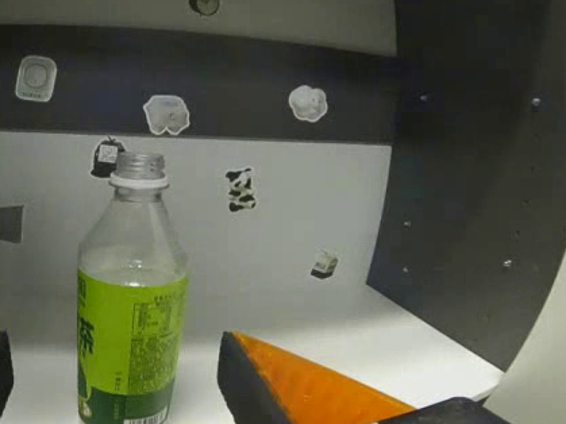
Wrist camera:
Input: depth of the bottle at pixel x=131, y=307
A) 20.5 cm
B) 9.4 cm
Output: A)
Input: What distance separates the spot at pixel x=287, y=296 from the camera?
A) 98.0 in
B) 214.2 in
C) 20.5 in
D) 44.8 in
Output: C)
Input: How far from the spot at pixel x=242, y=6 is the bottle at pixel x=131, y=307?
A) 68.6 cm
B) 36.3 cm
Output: B)
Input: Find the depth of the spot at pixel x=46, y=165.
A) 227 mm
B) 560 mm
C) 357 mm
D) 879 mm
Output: C)
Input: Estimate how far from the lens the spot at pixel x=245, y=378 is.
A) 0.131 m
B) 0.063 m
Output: A)
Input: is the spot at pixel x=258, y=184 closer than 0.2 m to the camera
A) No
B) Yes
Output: A)
